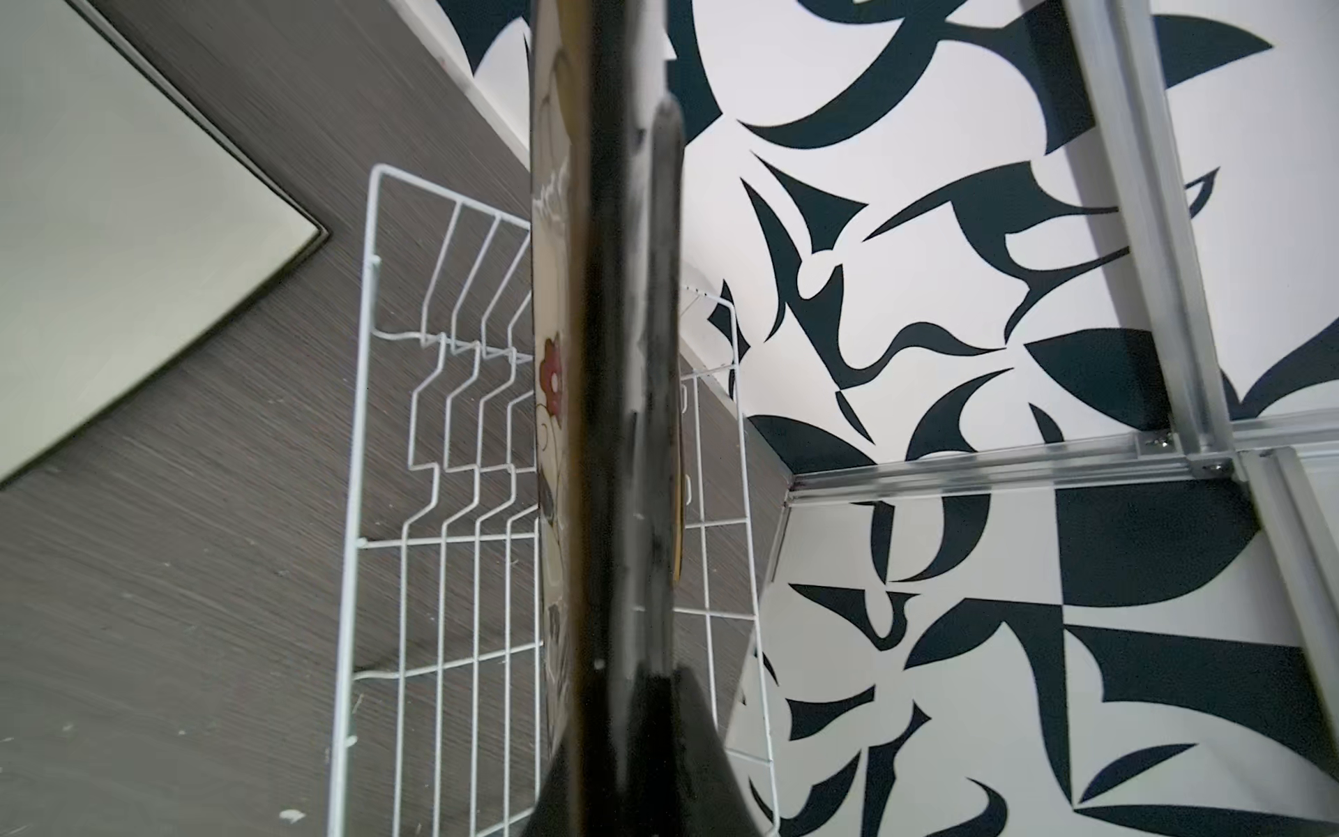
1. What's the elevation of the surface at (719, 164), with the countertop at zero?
The surface at (719, 164) is 14.4 centimeters above the countertop.
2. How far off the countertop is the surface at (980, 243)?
The surface at (980, 243) is 30.3 centimeters above the countertop.
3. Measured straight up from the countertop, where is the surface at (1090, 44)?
Relative to the countertop, the height of the surface at (1090, 44) is 39.0 centimeters.
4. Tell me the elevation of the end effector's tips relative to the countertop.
To bring its tips level with the countertop, the hand must descend 30.7 centimeters.
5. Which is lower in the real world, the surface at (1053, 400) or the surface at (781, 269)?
The one that's lower is the surface at (781, 269).
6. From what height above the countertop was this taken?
The camera is 38.6 centimeters above the countertop.
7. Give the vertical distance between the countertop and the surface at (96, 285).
Relative to the countertop, the height of the surface at (96, 285) is 3.4 centimeters.
